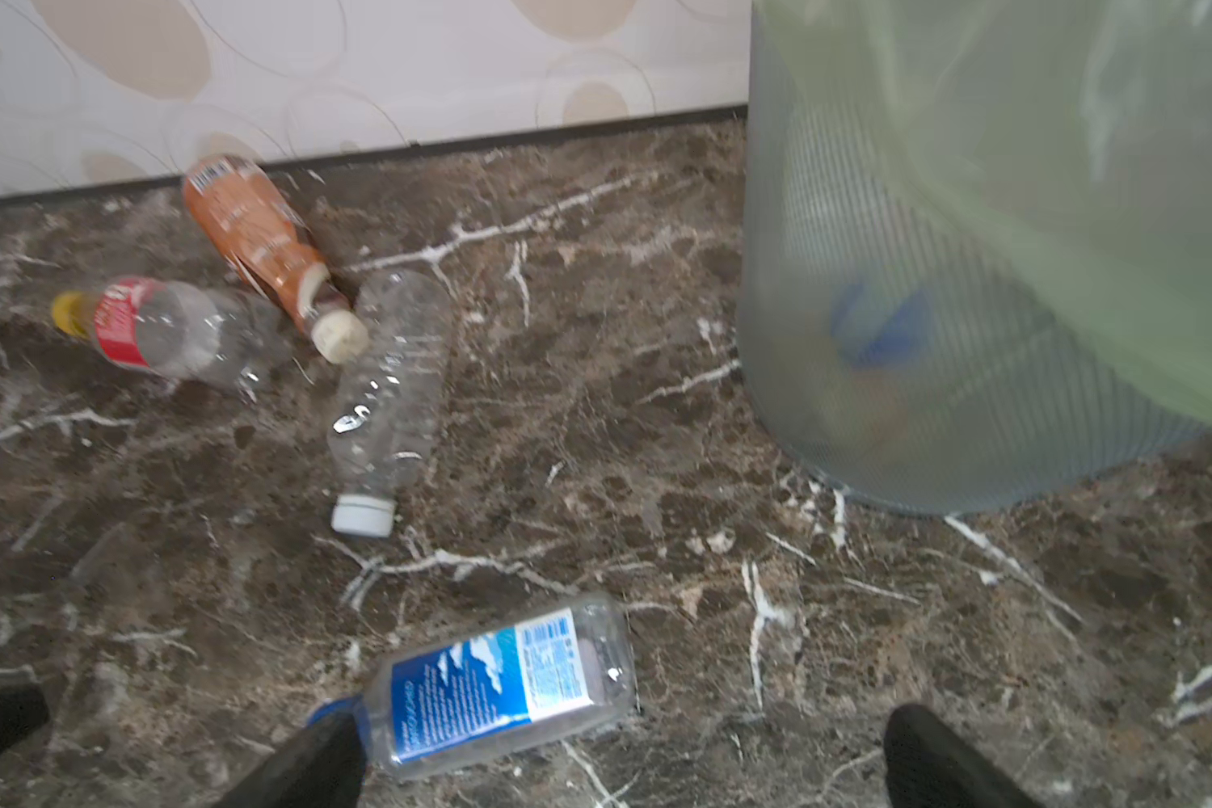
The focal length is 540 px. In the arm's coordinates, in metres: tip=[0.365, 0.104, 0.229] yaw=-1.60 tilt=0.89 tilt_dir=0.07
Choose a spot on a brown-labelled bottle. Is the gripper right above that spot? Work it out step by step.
Brown-labelled bottle: pixel (260, 241)
Going straight down, the gripper lands at: (669, 700)
Gap right in the image ≈ -0.259 m
Gap up in the image ≈ 0.263 m
Image right, in the arm's axes = (cos(yaw), sin(yaw)) = (cos(-1.60), sin(-1.60)) = (-0.029, -1.000)
Image up, in the arm's axes = (-sin(yaw), cos(yaw)) = (1.000, -0.029)
Move = gap right × image right + gap up × image up = -0.259 × (-0.029, -1.000) + 0.263 × (1.000, -0.029) = (0.271, 0.251) m
New position = tip + move = (0.365, 0.104) + (0.271, 0.251) = (0.636, 0.355) m
Distance to move = √(0.271² + 0.251²) = 0.369 m
Lined up (within 0.02 m)? 0.369 ≥ 0.02, so no
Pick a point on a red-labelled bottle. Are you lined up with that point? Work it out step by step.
Red-labelled bottle: pixel (157, 330)
Going straight down, the gripper lands at: (669, 700)
Gap right in the image ≈ -0.313 m
Gap up in the image ≈ 0.203 m
Image right, in the arm's axes = (cos(yaw), sin(yaw)) = (cos(-1.60), sin(-1.60)) = (-0.029, -1.000)
Image up, in the arm's axes = (-sin(yaw), cos(yaw)) = (1.000, -0.029)
Move = gap right × image right + gap up × image up = -0.313 × (-0.029, -1.000) + 0.203 × (1.000, -0.029) = (0.212, 0.307) m
New position = tip + move = (0.365, 0.104) + (0.212, 0.307) = (0.577, 0.411) m
Distance to move = √(0.212² + 0.307²) = 0.373 m
Lined up (within 0.02 m)? 0.373 ≥ 0.02, so no
